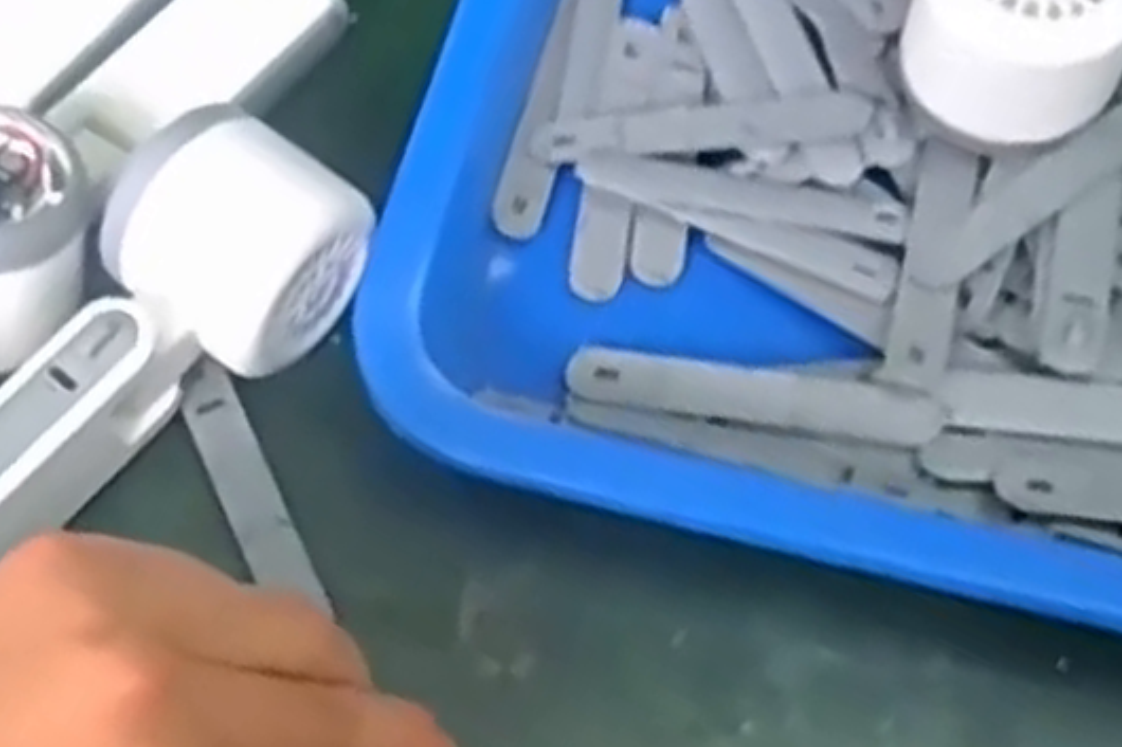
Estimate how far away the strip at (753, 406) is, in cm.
40.4
